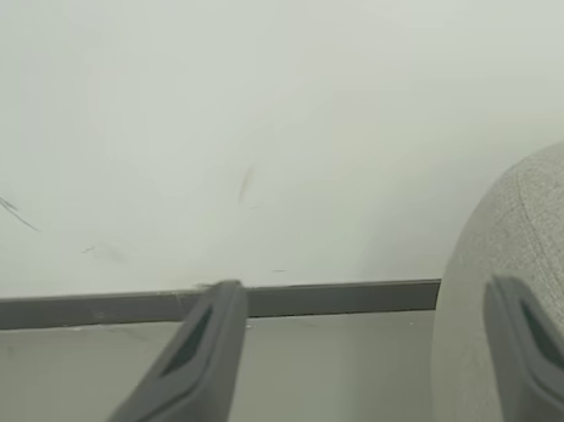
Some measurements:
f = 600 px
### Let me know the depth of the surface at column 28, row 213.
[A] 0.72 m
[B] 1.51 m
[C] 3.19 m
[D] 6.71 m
A

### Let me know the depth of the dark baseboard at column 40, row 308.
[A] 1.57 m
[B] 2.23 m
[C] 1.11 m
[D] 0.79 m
D

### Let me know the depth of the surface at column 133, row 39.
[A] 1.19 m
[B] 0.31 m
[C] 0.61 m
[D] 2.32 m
C

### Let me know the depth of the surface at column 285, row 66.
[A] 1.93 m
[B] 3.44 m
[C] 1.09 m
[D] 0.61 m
D

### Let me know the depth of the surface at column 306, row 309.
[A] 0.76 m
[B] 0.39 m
A

